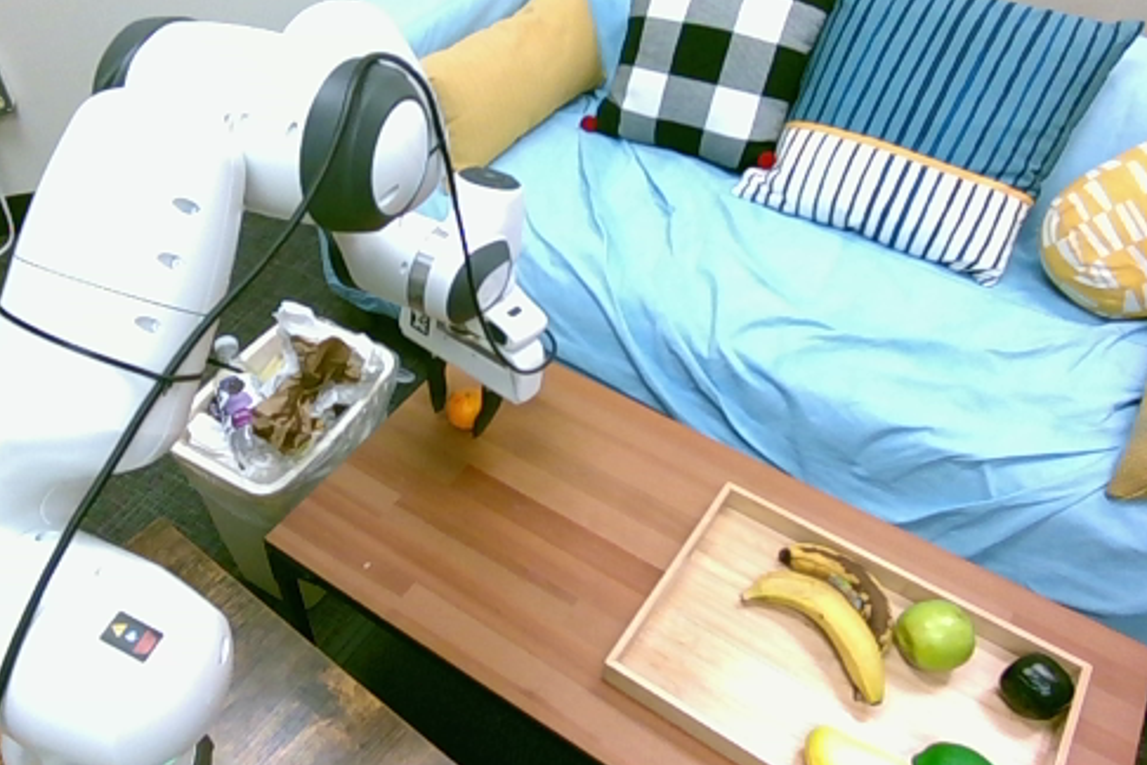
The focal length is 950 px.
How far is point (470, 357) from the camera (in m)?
1.136
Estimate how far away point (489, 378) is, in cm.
113.0
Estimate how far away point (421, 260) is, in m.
0.953
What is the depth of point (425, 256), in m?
0.952
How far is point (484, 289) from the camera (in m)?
0.955
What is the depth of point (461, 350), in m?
1.141
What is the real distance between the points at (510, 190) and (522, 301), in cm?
14.8
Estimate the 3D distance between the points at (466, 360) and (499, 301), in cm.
15.5
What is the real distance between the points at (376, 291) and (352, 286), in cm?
2.9
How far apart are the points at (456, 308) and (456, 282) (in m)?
0.027
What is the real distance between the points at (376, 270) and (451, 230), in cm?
8.7
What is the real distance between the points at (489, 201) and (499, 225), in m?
0.026
